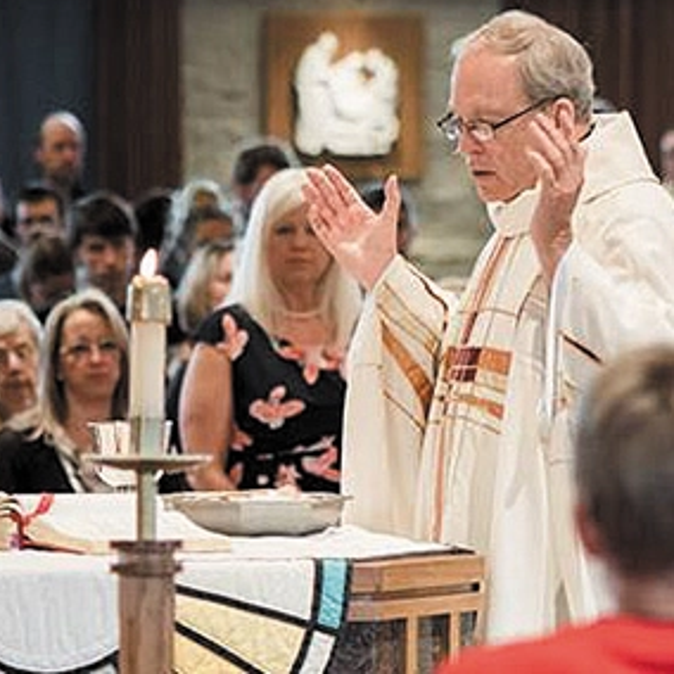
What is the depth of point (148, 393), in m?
4.986
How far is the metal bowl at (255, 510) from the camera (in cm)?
636.2
